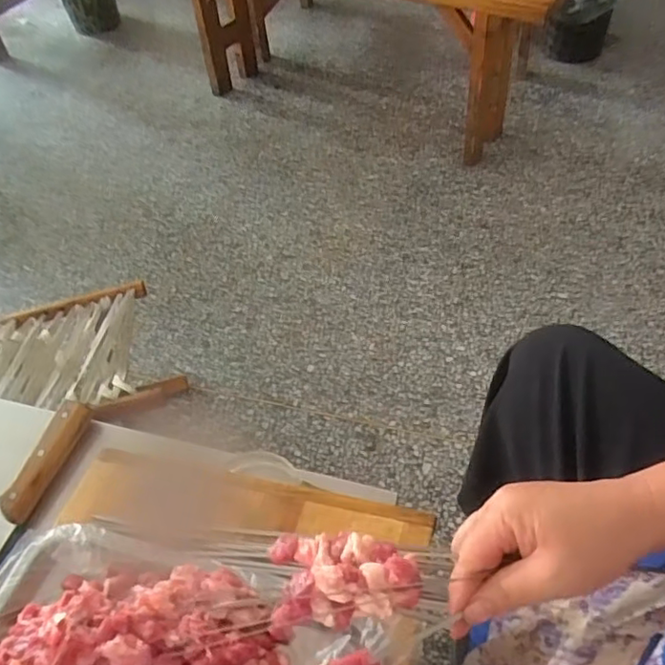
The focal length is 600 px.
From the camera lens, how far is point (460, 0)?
135.0 centimetres

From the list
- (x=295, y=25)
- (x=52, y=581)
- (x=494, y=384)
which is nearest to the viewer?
(x=52, y=581)

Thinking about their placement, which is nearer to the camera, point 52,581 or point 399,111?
point 52,581

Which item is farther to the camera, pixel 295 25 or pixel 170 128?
pixel 295 25

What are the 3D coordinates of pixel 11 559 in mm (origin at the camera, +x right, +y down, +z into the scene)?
(-261, 186, 510)

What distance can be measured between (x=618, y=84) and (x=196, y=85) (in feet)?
4.552

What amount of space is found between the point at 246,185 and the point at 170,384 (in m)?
0.677

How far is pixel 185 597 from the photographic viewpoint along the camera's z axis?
460mm

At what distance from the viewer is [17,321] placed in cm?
98.4

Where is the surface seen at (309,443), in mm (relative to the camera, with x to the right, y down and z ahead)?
(-41, 206, 1114)

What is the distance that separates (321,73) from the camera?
81.85 inches

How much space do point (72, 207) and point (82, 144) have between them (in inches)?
12.78

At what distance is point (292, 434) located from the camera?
113.3 cm

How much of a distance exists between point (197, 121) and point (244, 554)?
1.690 meters

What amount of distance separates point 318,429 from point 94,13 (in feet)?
6.728

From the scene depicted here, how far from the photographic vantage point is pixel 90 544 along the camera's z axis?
1.685 ft

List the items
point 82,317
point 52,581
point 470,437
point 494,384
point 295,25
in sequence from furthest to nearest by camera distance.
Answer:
point 295,25 → point 470,437 → point 82,317 → point 494,384 → point 52,581

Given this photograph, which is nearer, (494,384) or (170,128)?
(494,384)

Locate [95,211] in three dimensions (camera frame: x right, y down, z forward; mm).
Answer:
(-629, -322, 1645)

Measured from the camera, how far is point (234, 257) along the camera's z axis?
1465 mm

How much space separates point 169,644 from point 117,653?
0.035 metres

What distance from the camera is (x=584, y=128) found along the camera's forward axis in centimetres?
173.1

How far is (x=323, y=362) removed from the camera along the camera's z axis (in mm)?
1234
